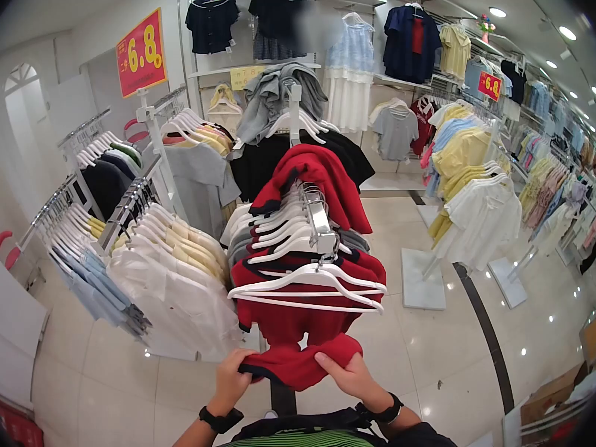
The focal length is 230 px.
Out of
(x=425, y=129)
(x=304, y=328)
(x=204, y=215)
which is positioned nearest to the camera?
(x=304, y=328)

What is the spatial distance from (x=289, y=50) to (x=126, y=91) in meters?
1.52

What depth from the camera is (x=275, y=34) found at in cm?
139.0

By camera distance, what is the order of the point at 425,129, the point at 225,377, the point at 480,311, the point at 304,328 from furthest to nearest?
1. the point at 425,129
2. the point at 480,311
3. the point at 304,328
4. the point at 225,377

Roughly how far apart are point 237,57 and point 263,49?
51.5 centimetres

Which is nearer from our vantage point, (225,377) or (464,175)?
(225,377)

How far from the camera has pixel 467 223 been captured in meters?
0.98

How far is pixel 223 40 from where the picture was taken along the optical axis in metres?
1.38

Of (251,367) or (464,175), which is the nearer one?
(251,367)

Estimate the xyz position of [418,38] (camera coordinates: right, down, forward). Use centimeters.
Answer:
(104.2, -154.7, 126.8)

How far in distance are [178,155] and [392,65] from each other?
2.01m

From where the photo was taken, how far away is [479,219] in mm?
943

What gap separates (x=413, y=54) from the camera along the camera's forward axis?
1.46 meters

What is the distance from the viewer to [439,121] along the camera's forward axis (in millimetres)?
1725

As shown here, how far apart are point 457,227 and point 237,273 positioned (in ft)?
3.76

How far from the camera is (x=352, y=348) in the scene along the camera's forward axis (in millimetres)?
278

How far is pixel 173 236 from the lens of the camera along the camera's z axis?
57.2 centimetres

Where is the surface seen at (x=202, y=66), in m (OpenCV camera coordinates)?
(-0.935, -1.563, 1.769)

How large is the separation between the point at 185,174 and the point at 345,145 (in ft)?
2.00

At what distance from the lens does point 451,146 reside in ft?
3.58

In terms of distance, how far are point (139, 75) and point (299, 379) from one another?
783mm

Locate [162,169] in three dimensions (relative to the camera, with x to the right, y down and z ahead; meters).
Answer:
(-0.448, -0.178, 0.655)

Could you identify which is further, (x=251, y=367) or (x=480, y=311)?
(x=480, y=311)
